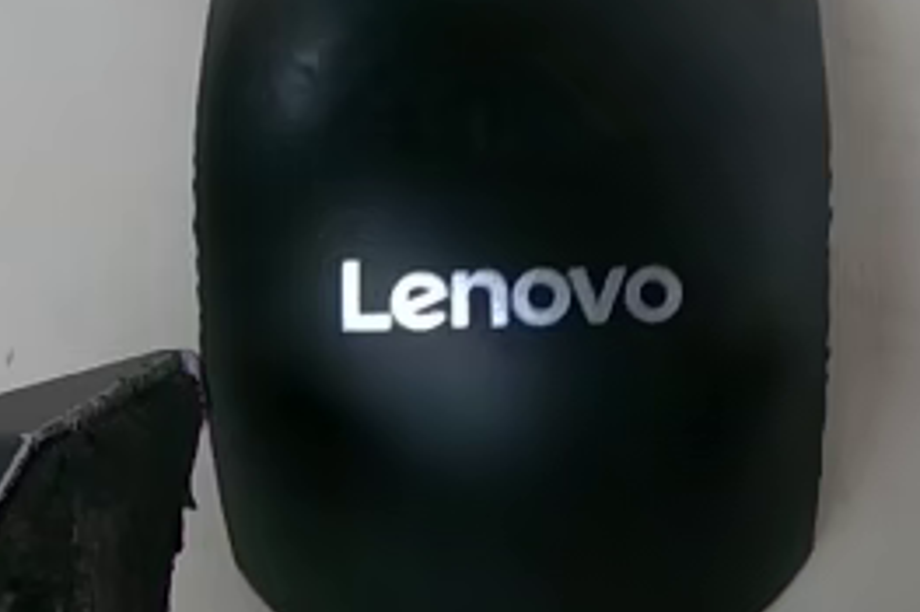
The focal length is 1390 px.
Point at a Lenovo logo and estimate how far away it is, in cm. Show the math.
Location: (536, 299)
Endpoints: (341, 295), (680, 295)
Size in pixels = 680 - 341 = 339 px
Physical size ~ 2.8 cm
Depth = focal length * physical size / size in pixels = 1390 * 2.8 / 339 = 11.5 cm
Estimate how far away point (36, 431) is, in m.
0.07
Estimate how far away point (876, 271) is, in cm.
13.8
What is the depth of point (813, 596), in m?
0.12
